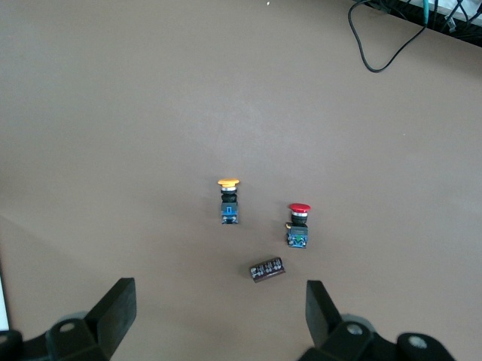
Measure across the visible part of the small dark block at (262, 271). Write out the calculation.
Actual span ≈ 6.0 cm
Edges: (252, 275), (282, 264)
Apparent span = sqrt((282 - 252)^2 + (275 - 264)^2) = 32 px
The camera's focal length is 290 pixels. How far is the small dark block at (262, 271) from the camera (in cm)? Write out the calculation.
Distance from the camera = focal length * actual span / apparent span = 290 * 6.0 / 32 = 54.4 cm
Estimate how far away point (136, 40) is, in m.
0.540
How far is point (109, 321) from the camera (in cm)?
12.0
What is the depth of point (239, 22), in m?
0.535
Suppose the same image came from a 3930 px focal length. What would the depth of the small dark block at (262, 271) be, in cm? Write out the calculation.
Distance from the camera = focal length * actual span / apparent span = 3930 * 6.0 / 32 = 736.9 cm
